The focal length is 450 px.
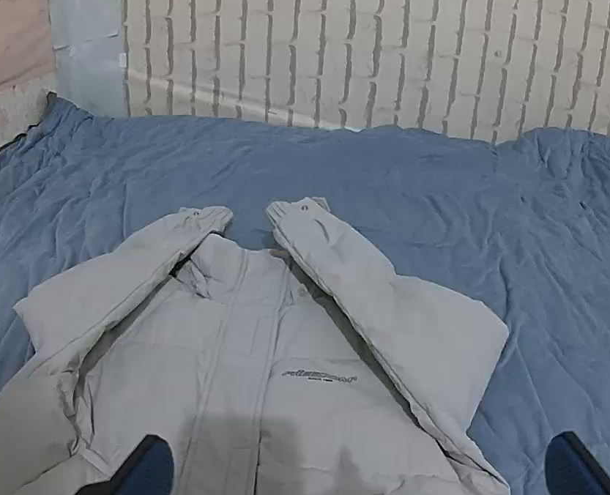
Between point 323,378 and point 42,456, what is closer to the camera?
point 42,456

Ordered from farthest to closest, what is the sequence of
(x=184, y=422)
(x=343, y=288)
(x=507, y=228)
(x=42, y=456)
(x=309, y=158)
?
(x=309, y=158)
(x=507, y=228)
(x=343, y=288)
(x=184, y=422)
(x=42, y=456)

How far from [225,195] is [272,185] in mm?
106

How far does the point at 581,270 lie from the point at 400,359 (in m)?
0.498

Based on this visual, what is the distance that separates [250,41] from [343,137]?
0.442 metres

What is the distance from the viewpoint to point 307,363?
0.469m

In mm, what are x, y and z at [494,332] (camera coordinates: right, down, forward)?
(222, 98, 495)

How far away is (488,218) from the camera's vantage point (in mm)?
867

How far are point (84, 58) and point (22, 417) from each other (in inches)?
55.49

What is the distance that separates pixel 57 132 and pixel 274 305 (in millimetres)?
1144

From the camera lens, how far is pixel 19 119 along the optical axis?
118.9 cm

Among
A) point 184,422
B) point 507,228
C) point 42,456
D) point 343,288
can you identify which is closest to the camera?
point 42,456

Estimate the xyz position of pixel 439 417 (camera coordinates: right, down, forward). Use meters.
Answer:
(0.121, 0.153, 0.378)

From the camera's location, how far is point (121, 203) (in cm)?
91.4

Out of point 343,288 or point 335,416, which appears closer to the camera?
point 335,416

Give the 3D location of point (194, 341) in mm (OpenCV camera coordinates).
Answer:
(-124, 101, 487)

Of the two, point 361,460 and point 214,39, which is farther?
point 214,39

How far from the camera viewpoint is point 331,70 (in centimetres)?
131.6

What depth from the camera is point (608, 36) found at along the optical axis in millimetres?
1096

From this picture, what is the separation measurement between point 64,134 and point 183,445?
123.5 cm

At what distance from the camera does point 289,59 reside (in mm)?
1318

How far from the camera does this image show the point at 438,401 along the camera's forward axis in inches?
15.53

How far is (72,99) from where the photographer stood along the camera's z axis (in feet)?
4.714
